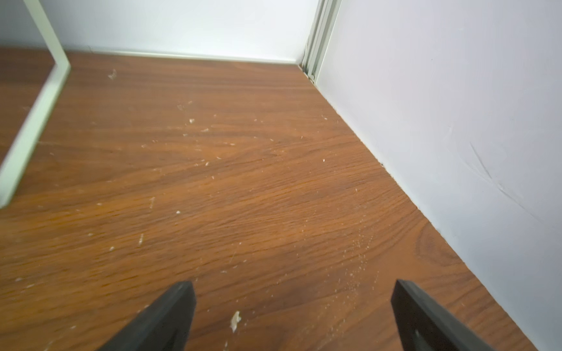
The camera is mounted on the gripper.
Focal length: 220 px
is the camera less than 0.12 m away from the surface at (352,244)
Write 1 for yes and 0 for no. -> 0
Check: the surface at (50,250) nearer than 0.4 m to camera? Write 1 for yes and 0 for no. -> 1
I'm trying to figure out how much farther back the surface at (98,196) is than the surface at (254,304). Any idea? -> 0.027 m
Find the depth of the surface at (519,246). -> 0.230 m
